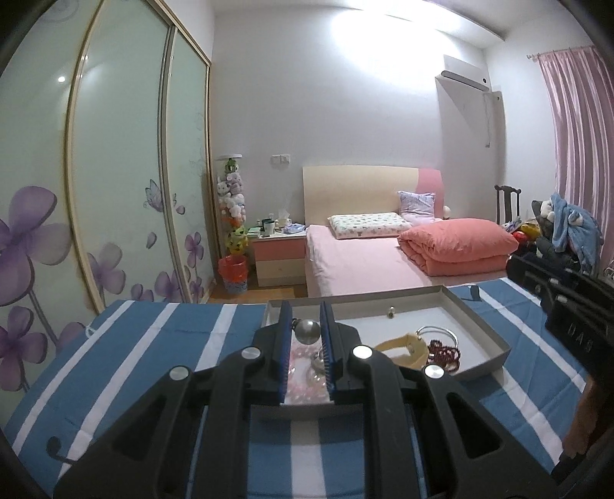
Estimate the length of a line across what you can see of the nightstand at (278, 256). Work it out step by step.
True size ≈ 47.0 cm
Endpoints: (277, 232), (281, 285)
Apparent size = sqrt((281 - 277)^2 + (285 - 232)^2) = 53 px
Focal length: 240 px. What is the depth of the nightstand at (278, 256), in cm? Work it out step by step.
Distance from the camera = focal length * true size / apparent size = 240 * 47.0 / 53 = 212.8 cm
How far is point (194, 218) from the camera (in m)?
1.730
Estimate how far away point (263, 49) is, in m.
1.724
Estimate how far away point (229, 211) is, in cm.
199.7
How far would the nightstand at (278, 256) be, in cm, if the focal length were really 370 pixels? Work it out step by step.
Distance from the camera = focal length * true size / apparent size = 370 * 47.0 / 53 = 328.1 cm
